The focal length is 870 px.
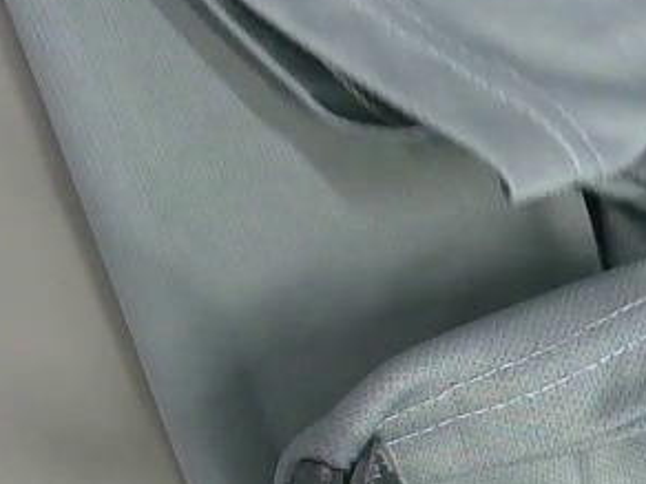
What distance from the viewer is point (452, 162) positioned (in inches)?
7.17

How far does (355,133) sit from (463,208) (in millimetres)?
30

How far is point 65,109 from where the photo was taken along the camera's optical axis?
0.515ft

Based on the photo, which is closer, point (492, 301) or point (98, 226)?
point (98, 226)

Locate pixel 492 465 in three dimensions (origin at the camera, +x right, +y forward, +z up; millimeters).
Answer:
(34, 167, -44)

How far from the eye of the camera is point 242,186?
168 millimetres

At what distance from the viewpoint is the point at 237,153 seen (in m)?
0.17

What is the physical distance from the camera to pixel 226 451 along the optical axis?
169mm

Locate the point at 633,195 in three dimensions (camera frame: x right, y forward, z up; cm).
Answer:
(6.9, 19.2, 1.0)

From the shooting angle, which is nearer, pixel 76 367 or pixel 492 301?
pixel 76 367

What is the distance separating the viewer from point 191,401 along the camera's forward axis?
0.17m

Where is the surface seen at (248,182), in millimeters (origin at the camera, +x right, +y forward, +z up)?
(-14, 168, 11)

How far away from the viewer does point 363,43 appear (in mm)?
162

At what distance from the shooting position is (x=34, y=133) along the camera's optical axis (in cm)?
15.6

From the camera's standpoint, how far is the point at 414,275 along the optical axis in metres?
0.18

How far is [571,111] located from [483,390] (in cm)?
5.7

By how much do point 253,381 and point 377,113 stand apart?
58 millimetres

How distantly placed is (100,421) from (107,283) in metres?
0.03

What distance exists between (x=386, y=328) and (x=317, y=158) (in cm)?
3.7

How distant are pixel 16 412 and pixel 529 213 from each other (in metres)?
0.11
